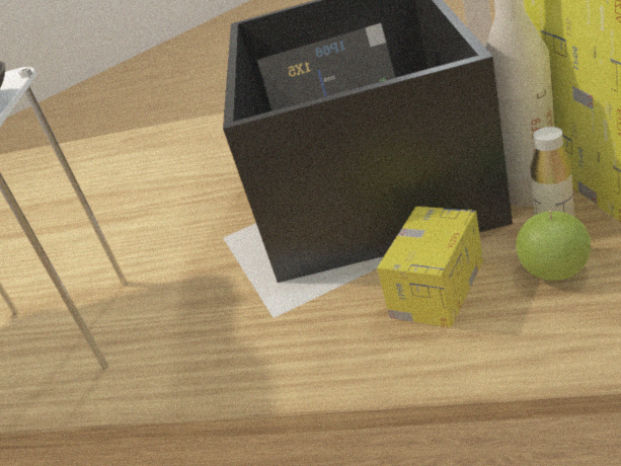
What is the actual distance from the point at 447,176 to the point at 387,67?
227 mm

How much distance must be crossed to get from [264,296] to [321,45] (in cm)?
36.0

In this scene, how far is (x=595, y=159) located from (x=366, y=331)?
334 millimetres

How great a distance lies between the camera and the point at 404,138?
2.595ft

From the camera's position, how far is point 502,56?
31.05 inches

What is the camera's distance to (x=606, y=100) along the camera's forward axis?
29.61 inches

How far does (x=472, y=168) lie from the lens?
81.9 centimetres

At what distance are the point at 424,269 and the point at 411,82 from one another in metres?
0.203

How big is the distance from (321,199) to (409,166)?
0.109m

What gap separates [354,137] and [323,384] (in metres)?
0.271

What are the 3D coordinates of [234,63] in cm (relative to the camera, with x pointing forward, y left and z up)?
(94.0, 10.2, 22.7)

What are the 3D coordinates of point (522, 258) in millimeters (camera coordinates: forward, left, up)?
(753, -226, -28)

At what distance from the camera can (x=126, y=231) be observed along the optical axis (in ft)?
3.601

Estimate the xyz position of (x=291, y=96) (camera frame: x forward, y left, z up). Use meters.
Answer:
(0.983, 0.027, 0.191)

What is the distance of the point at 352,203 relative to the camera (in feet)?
2.729

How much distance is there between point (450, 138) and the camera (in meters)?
0.795

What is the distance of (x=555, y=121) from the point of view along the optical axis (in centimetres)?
87.0

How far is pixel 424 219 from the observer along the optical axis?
793 mm
